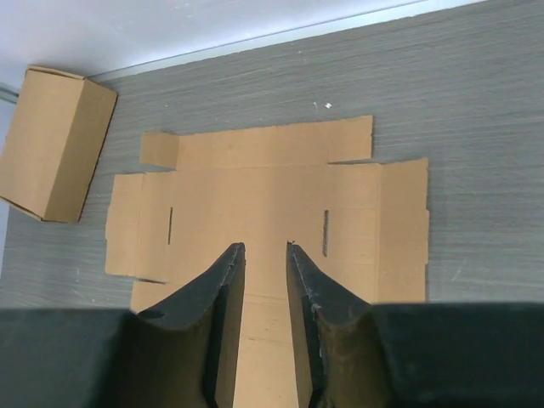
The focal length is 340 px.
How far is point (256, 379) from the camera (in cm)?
45.0
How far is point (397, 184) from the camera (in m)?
0.404
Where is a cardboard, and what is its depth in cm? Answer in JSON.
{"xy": [63, 110], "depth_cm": 58.5}
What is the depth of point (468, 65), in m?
0.386
